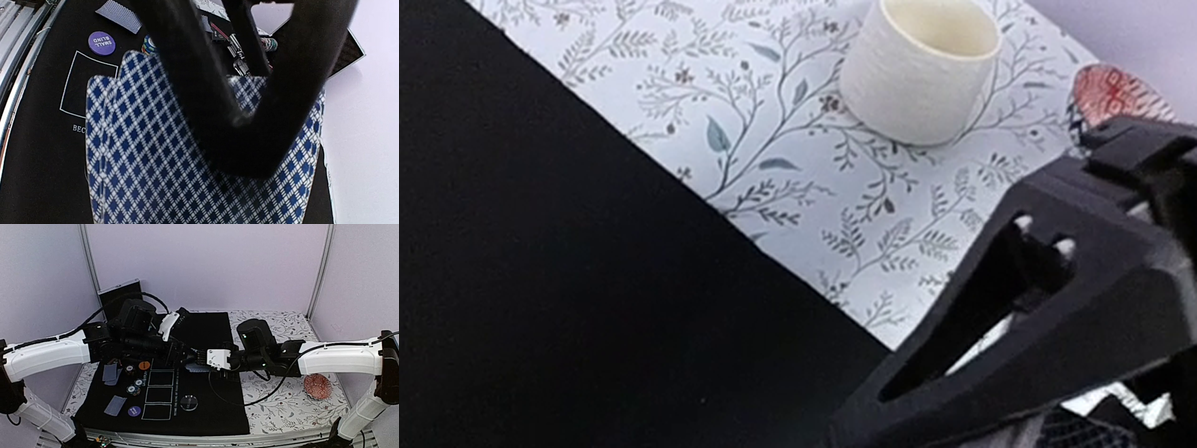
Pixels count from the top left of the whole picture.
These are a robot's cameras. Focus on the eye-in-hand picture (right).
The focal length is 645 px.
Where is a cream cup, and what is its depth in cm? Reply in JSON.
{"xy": [917, 55], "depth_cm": 38.7}
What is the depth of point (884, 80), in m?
0.414
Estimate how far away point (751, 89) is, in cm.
43.6
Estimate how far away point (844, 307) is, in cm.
37.7
